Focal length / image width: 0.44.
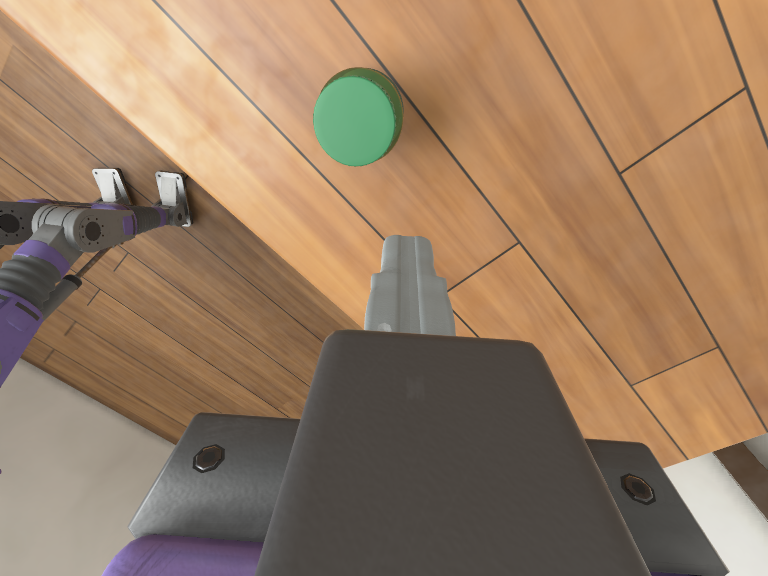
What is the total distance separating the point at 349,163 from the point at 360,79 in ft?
0.167

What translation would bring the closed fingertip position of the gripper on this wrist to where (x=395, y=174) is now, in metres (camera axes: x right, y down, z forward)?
(0.000, -0.087, 0.159)

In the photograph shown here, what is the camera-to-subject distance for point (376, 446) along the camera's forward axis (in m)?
0.035

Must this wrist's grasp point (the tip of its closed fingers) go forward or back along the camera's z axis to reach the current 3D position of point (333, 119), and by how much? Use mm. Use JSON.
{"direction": "forward", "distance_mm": 64}

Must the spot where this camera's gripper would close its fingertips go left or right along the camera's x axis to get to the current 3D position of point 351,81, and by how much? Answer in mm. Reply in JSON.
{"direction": "left", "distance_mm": 31}

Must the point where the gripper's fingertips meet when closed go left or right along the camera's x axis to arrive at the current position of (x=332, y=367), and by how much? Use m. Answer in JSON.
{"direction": "left", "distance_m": 0.017}

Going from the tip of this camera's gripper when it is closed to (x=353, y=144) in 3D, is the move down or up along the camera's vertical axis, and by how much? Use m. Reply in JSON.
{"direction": "up", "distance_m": 0.080}

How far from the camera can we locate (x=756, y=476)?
86.5 centimetres

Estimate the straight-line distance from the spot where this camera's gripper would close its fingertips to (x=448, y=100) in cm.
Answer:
19.1

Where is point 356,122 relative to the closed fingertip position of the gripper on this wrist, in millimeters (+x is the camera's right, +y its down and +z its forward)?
(-29, -91, 64)

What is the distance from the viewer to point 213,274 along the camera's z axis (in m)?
1.317

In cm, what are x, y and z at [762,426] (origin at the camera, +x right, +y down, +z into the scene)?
(50.0, 18.3, 46.9)

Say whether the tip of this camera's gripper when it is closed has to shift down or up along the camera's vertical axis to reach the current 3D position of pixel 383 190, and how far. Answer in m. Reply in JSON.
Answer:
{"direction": "up", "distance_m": 0.075}

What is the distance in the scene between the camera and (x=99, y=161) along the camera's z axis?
1.121 m

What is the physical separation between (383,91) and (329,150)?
0.051 metres

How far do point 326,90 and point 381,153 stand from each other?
51 millimetres

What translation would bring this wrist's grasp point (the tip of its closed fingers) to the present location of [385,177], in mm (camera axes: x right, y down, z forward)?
(-9, -85, 160)

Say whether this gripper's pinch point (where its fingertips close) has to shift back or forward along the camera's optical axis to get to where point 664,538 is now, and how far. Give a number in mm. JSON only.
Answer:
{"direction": "back", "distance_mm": 118}

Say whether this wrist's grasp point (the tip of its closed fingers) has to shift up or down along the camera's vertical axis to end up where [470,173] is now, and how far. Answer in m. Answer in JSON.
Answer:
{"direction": "up", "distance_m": 0.087}

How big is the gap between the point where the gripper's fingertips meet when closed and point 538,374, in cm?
12.6
